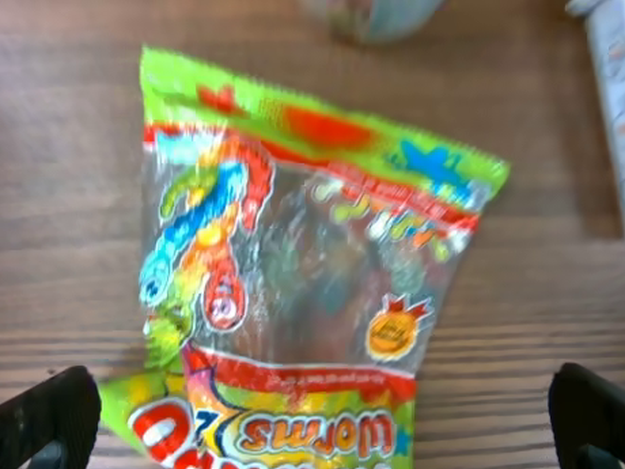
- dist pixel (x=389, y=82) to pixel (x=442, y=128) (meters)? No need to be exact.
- 0.03 m
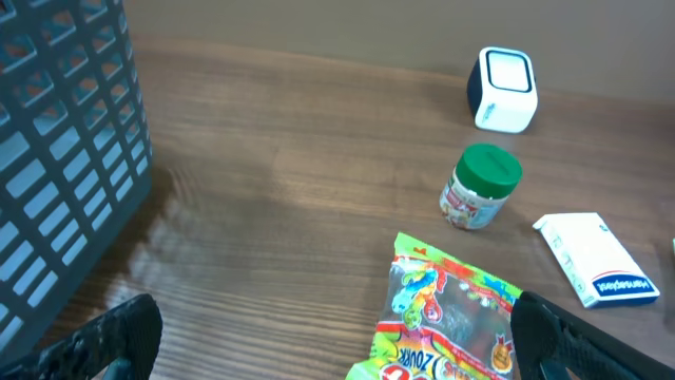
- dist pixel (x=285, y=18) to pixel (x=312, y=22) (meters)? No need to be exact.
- 0.05 m
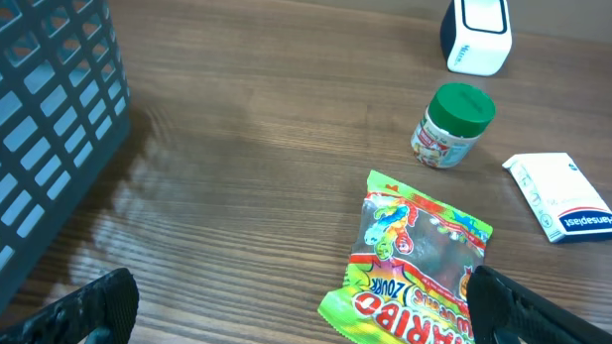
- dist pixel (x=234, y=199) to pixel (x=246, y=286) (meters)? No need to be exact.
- 0.10 m
